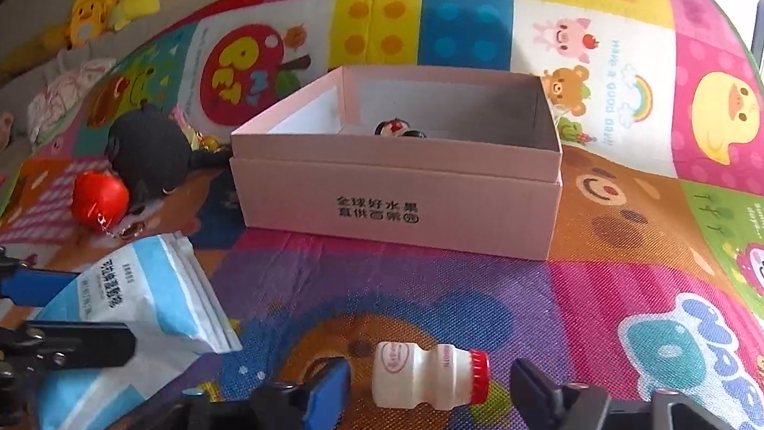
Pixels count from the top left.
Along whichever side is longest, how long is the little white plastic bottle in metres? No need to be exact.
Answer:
0.04 m
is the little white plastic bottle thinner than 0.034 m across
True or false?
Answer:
true
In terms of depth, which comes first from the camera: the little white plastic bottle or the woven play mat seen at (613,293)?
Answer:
the little white plastic bottle
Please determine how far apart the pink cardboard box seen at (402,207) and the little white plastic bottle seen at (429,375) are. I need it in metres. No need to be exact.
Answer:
0.11 m
